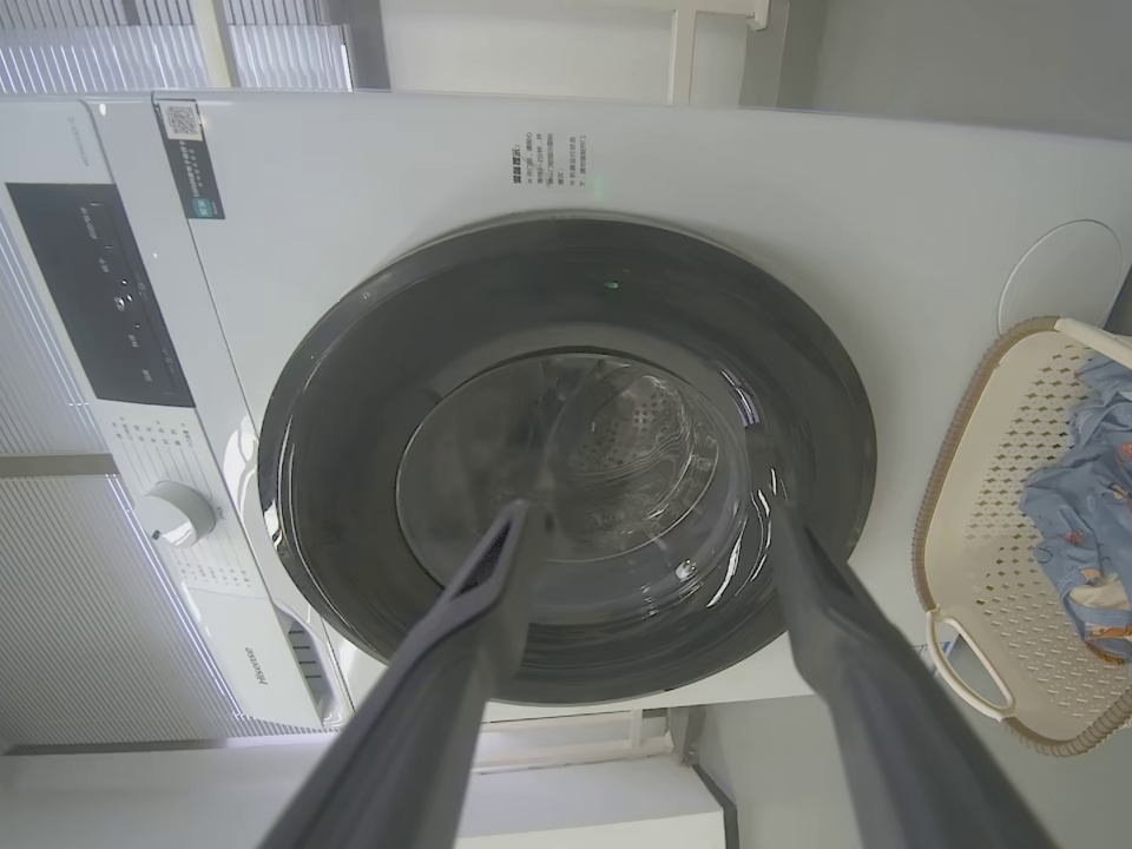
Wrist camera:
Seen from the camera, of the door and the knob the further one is the knob.
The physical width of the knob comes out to 2 in.
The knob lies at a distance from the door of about 8 in.
